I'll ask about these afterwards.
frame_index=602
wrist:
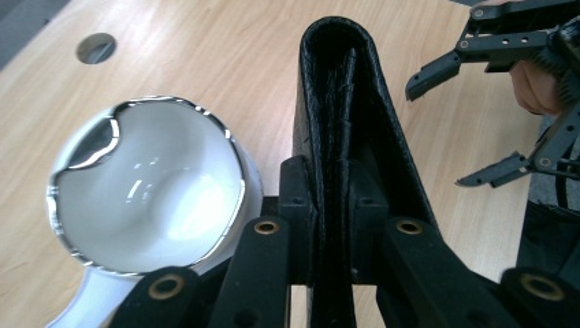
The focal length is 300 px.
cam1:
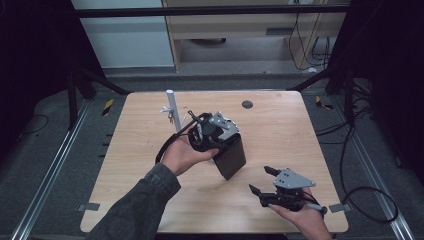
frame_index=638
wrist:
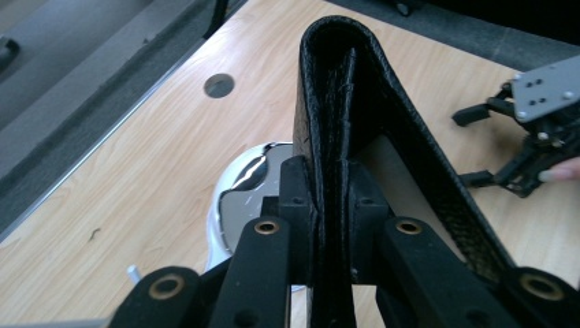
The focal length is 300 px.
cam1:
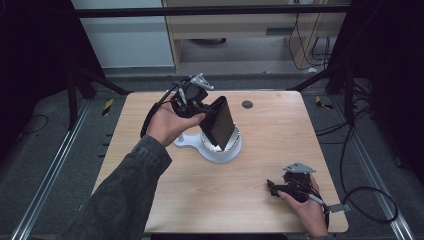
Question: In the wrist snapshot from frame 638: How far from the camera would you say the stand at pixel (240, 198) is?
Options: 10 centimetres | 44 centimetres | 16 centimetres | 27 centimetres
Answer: 27 centimetres

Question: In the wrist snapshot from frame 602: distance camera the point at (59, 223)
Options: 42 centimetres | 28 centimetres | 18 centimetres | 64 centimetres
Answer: 18 centimetres

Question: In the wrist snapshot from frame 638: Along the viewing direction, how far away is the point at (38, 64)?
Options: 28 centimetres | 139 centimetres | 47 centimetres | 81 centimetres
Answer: 139 centimetres

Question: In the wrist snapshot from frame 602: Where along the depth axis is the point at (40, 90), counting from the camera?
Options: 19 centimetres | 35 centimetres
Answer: 35 centimetres

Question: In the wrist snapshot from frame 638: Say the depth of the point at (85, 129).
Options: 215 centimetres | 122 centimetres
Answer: 122 centimetres

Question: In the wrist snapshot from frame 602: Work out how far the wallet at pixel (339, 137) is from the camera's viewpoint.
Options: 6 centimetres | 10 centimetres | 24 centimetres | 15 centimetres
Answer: 10 centimetres

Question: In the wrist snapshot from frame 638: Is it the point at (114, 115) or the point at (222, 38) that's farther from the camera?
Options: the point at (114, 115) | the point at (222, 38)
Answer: the point at (114, 115)

